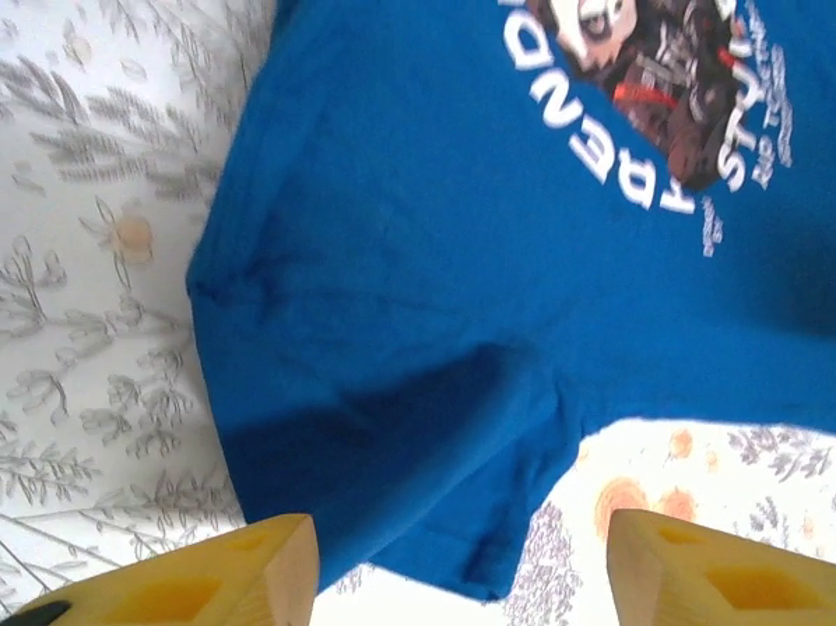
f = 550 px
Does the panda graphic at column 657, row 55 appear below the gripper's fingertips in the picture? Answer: no
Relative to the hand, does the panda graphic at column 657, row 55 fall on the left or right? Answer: right
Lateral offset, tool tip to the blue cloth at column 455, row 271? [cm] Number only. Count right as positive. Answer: -0.1
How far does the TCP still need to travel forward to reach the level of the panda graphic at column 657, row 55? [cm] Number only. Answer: 30.9
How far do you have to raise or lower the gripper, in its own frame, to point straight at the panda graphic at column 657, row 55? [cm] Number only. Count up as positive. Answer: 8.3
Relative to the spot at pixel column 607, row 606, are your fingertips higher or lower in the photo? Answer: higher
